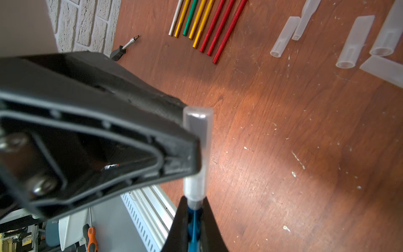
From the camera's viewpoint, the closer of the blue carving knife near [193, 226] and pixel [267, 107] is the blue carving knife near [193, 226].
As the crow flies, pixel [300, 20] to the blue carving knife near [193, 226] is twenty-one centimetres.
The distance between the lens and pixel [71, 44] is fifty centimetres.
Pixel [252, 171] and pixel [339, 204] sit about eight centimetres from each other.
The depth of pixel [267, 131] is seventeen centimetres.
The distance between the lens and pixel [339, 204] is thirteen centimetres.
